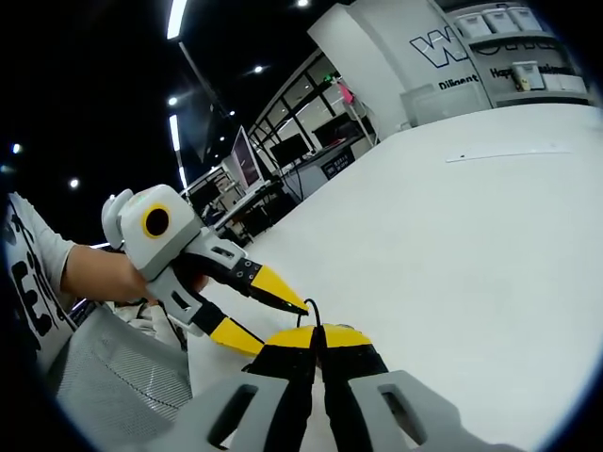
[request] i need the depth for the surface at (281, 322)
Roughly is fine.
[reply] 22 centimeters.
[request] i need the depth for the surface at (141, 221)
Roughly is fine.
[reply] 12 centimeters.
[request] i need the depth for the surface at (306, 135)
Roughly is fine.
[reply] 378 centimeters.
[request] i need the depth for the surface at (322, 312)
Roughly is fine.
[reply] 20 centimeters.
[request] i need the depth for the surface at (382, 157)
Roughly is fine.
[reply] 60 centimeters.
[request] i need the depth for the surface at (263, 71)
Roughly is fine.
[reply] 267 centimeters.
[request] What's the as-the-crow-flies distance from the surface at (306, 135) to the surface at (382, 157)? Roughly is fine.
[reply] 365 centimeters.
